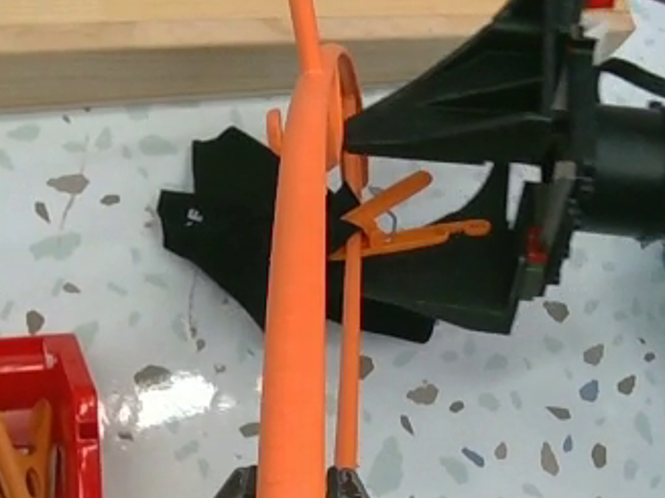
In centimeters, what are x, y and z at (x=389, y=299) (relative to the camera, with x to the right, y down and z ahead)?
(2.7, 2.5, 37.8)

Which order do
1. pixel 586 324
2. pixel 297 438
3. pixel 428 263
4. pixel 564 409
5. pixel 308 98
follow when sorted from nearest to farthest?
pixel 297 438 < pixel 308 98 < pixel 428 263 < pixel 564 409 < pixel 586 324

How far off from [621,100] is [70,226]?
42.7 cm

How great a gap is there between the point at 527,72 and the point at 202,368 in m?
0.22

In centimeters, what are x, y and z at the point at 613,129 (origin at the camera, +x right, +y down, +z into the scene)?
(11.8, -4.9, 33.8)

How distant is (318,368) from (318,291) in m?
0.02

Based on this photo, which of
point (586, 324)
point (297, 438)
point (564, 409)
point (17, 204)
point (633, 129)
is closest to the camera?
point (297, 438)

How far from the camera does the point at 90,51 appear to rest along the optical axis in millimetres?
410

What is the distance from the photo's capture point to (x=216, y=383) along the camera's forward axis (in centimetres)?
41.5

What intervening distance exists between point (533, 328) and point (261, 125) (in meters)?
0.21

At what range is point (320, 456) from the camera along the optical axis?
0.12m

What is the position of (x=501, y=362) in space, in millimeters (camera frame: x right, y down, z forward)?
(105, 71, 487)

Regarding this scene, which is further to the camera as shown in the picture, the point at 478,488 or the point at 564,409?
the point at 564,409

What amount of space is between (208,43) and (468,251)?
177mm

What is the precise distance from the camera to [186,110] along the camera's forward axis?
0.47 m

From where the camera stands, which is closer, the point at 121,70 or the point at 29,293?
the point at 29,293

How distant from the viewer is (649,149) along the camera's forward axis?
334 mm

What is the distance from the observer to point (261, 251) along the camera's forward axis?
0.44 metres

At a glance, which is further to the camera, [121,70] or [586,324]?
[586,324]

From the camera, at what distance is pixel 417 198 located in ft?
1.68

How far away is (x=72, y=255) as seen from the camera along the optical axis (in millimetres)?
415

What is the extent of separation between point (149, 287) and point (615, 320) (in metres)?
0.31

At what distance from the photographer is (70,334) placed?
14.31 inches
